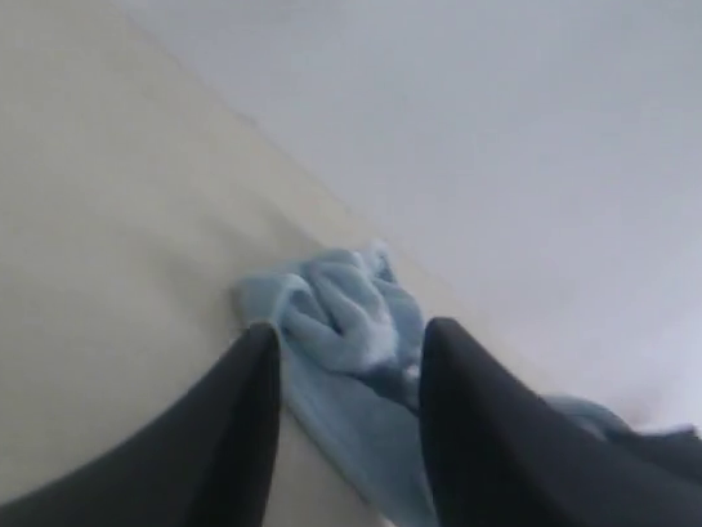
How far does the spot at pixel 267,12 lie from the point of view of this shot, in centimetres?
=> roughly 64.7 centimetres
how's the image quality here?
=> it's pretty blurry and soft, with not much fine detail.
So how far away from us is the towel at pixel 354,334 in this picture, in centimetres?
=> roughly 54.3 centimetres
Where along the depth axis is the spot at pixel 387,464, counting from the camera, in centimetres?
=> roughly 53.3 centimetres
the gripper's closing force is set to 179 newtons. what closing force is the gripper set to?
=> it's set to 179 newtons.
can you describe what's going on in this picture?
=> a crumpled light blue cloth is lying on a plain beige surface, with two dark gripper fingers in front of it. behind the surface there's a pale, greyish background with nothing clear on it.
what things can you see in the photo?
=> a light blue cloth, a beige surface, two dark gripper fingers
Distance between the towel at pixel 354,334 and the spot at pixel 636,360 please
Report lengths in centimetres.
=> roughly 93.8 centimetres
